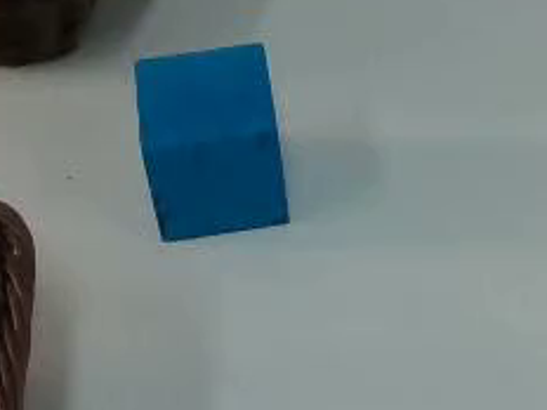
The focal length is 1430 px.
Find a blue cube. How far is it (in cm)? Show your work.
Position in the image: (215, 140)
Edge pixels: (198, 52), (223, 235)
Size in the image = √((223 - 198)² + (235 - 52)²) = 185 px
Real size ≈ 6.7 cm
Distance from the camera = focal length × real size / size in the image = 1430 × 6.7 / 185 = 51.8 cm
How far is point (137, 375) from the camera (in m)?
0.497
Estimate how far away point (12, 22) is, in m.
0.574
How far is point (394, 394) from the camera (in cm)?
48.4
